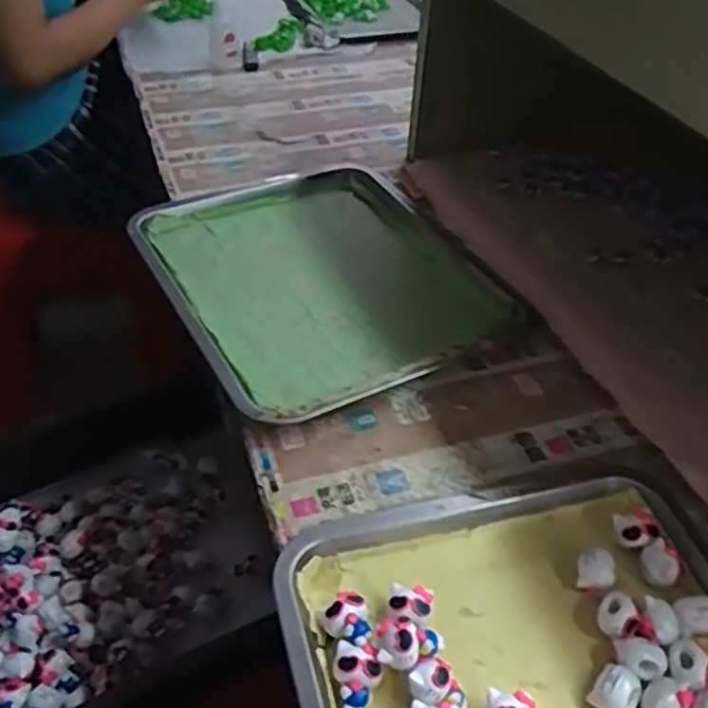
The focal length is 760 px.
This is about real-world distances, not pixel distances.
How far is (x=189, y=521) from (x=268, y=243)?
0.920ft

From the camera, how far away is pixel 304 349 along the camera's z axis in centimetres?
58.3

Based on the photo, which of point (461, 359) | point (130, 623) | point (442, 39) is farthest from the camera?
point (442, 39)

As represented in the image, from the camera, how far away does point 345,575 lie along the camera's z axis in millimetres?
441

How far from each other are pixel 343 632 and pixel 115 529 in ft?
1.238

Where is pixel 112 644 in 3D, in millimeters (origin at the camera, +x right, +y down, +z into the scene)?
(-197, 238, 617)

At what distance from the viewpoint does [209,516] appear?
2.441 feet

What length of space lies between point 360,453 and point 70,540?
1.058 ft

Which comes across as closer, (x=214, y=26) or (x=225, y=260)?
(x=225, y=260)

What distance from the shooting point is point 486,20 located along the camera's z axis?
75.4cm

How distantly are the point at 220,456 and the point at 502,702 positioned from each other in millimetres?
468

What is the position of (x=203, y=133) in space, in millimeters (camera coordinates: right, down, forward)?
(-178, -261, 896)

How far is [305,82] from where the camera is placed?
1.018 m

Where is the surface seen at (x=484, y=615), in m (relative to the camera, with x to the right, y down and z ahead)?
(0.074, 0.148, 0.429)

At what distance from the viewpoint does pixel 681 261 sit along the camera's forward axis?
2.207 feet

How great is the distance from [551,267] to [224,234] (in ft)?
0.989

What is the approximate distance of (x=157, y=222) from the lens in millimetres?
699

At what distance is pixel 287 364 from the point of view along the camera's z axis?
1.874 ft

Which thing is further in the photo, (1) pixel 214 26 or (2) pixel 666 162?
(1) pixel 214 26

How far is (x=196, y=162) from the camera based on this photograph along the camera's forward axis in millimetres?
830

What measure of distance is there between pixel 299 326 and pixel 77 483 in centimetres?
31.6

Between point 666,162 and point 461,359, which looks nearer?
point 461,359

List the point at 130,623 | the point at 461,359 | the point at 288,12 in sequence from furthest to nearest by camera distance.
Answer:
1. the point at 288,12
2. the point at 130,623
3. the point at 461,359
